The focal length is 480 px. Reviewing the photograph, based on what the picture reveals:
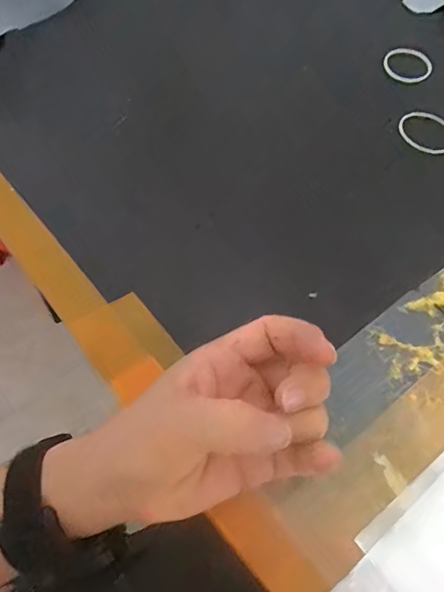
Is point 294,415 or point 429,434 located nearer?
point 294,415

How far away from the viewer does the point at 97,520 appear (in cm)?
22.8

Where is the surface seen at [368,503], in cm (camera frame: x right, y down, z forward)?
(7.6, 10.9, 25.1)

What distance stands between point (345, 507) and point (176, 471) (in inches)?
4.02

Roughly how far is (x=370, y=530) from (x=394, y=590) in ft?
0.090

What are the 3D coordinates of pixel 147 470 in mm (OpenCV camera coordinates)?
(-32, 75, 199)

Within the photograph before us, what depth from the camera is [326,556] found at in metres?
0.236

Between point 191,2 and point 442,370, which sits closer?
point 442,370

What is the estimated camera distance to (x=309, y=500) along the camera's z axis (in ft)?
0.811

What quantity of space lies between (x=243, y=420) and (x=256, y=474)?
4.0 centimetres

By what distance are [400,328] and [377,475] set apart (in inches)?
3.59

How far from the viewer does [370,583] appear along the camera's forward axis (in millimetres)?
232

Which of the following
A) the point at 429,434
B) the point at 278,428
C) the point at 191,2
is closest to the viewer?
the point at 278,428

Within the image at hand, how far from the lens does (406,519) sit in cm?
24.7

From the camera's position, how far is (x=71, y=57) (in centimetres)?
45.4

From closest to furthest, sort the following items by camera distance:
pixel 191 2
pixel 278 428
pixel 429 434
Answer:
pixel 278 428, pixel 429 434, pixel 191 2

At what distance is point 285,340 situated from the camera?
229 mm

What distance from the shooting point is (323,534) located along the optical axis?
0.790 ft

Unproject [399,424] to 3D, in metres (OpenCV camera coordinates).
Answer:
(0.098, 0.073, 0.272)

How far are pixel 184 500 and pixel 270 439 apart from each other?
5.3 cm

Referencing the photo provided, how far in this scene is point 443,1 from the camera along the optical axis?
18.29 inches

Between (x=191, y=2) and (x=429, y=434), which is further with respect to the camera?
(x=191, y=2)
